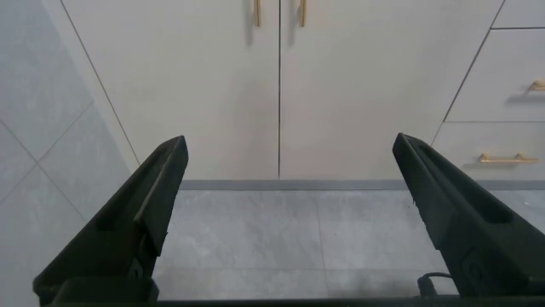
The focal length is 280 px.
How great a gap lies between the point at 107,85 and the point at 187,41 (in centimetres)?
23.2

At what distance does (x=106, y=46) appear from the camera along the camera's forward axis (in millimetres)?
585

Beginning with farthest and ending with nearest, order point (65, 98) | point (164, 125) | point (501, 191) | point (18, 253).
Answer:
point (501, 191) → point (164, 125) → point (65, 98) → point (18, 253)

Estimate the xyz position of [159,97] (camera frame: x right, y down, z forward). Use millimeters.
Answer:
(-271, -146, 674)

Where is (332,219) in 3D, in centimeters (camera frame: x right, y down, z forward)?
(20.4, 20.5, 92.2)

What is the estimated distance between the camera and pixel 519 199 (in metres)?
0.95

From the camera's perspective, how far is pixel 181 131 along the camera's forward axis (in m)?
0.75

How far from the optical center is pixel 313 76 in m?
0.64

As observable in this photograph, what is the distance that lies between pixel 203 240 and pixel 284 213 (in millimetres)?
279

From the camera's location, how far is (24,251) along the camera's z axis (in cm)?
49.3

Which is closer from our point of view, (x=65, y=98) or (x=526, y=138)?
(x=65, y=98)

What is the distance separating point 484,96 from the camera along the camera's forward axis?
0.68 metres

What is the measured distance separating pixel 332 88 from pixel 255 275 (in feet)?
1.82

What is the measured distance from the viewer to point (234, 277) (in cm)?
79.2

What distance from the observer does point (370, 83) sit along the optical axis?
0.65m

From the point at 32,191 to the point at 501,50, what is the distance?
990 mm

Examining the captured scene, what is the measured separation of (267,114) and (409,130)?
384 millimetres

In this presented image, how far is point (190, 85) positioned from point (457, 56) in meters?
0.60

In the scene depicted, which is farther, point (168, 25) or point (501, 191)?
point (501, 191)

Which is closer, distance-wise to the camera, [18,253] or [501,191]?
[18,253]

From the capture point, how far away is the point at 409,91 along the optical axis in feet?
2.18

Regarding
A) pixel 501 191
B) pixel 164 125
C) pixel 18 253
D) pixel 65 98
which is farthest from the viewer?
pixel 501 191

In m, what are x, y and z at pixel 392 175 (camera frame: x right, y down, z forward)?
(0.388, 0.055, 0.880)
